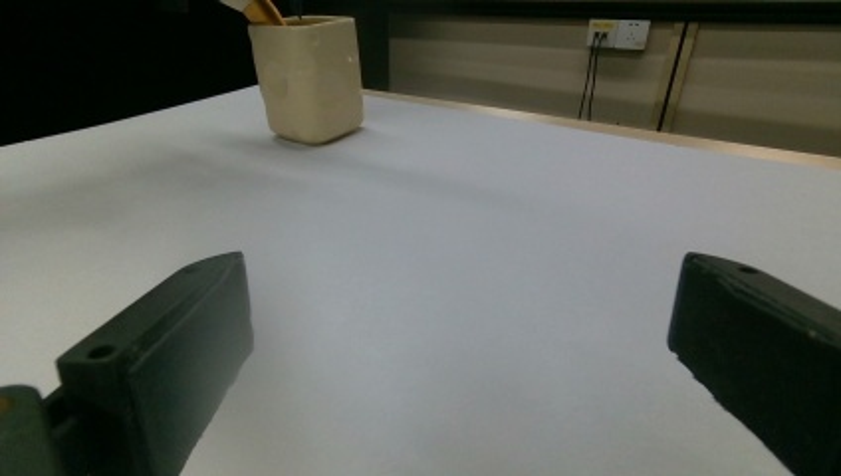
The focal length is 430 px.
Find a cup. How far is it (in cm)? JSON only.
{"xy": [304, 50], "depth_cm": 37.5}
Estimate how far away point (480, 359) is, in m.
0.186
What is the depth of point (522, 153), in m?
0.390
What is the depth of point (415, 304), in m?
0.219
